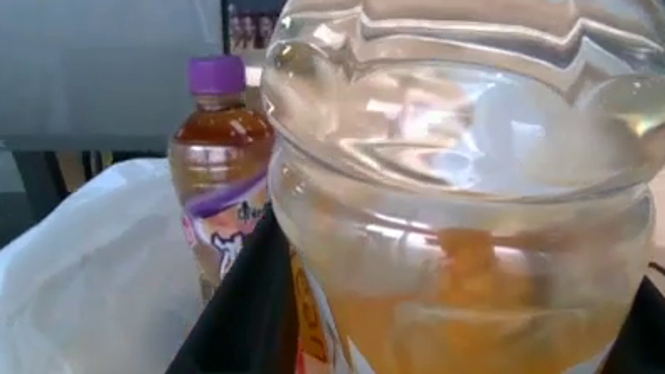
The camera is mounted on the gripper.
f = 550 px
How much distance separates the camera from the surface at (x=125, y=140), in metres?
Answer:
0.583 m
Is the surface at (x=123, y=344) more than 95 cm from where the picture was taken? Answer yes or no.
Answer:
no
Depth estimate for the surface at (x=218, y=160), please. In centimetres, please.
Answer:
29.7 cm
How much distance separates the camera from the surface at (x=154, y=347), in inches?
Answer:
15.7 in
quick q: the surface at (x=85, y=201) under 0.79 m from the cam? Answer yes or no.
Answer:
yes
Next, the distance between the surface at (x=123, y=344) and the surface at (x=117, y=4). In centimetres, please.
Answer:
33.9 cm
